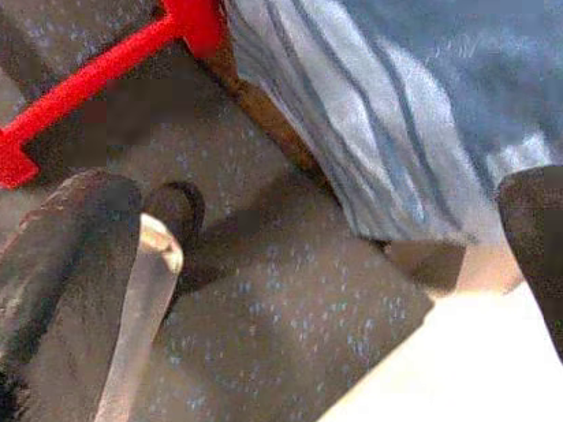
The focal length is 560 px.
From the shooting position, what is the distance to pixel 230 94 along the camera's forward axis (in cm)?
63.4

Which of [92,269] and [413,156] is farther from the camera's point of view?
[413,156]

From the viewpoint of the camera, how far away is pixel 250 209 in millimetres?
634

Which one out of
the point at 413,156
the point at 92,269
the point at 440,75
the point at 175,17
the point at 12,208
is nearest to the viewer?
the point at 92,269

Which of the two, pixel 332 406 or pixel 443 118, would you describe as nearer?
pixel 443 118

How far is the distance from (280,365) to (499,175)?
443 mm

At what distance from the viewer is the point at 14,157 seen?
0.540 m

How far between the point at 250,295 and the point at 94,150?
0.243 metres

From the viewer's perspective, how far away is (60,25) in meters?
0.608

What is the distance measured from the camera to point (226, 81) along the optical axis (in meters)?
0.646

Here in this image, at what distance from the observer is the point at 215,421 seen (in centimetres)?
65.6

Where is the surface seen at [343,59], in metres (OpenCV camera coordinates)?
(0.036, -0.088, 0.318)

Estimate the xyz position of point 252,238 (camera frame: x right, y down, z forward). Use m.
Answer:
(-0.034, 0.030, 0.637)

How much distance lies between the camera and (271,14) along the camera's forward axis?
13.76 inches

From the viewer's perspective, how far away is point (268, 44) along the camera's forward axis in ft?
1.292

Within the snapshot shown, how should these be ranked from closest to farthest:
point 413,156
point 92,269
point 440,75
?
1. point 92,269
2. point 440,75
3. point 413,156

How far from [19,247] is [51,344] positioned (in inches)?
0.53

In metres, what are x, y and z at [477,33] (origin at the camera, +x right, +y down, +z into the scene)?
(0.075, -0.068, 0.213)

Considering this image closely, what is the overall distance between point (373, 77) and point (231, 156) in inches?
13.37

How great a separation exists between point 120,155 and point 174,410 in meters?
0.300

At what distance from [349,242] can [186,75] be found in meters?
0.265

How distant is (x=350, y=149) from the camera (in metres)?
0.402

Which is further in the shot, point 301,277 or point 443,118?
point 301,277
